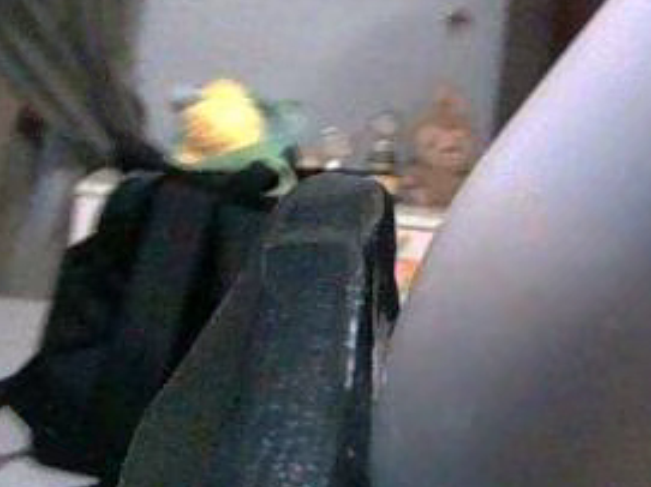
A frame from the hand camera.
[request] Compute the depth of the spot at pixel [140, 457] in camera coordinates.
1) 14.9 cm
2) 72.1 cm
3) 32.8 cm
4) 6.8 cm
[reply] 4) 6.8 cm
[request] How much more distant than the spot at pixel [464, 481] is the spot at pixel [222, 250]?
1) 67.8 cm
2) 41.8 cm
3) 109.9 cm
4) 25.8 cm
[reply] 1) 67.8 cm
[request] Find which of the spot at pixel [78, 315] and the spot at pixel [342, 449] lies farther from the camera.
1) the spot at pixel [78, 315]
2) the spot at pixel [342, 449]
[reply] 1) the spot at pixel [78, 315]
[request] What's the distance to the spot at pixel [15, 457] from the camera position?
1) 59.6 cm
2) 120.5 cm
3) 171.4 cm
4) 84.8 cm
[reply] 4) 84.8 cm
